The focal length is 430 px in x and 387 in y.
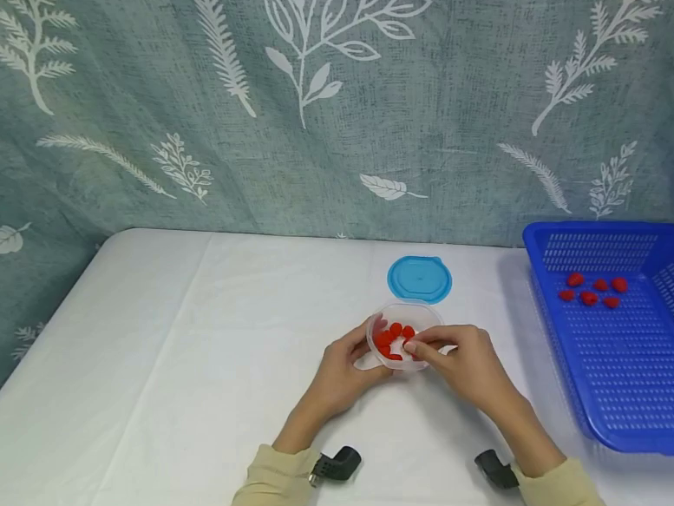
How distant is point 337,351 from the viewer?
1.781 ft

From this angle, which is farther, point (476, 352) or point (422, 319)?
point (422, 319)

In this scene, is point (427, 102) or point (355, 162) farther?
point (355, 162)

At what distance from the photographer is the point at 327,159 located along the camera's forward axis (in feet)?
1.917

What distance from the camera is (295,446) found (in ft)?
1.579

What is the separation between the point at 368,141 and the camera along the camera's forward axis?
544 mm

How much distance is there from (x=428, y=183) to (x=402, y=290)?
190 millimetres

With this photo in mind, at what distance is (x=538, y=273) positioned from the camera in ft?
1.802

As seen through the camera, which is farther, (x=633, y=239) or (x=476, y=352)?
(x=633, y=239)

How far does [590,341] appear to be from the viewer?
1.920ft

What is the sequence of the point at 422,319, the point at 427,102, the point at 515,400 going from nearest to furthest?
the point at 515,400 < the point at 427,102 < the point at 422,319

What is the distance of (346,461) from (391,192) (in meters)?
0.382

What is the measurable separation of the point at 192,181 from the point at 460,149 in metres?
0.404

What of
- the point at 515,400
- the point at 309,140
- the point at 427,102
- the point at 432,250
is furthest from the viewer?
the point at 432,250

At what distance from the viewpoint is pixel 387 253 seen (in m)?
0.729

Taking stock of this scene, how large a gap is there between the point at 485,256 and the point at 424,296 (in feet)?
0.474

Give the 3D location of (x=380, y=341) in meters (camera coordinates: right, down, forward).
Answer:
(0.060, 0.132, 0.586)

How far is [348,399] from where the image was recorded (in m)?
0.528

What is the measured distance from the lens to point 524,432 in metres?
0.415

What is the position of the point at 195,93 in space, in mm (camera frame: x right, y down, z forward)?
(-167, -214, 529)

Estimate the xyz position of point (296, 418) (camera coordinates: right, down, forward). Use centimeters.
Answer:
(-4.3, 20.4, 50.0)

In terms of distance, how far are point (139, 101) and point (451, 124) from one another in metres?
0.389

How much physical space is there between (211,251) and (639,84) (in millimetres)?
668
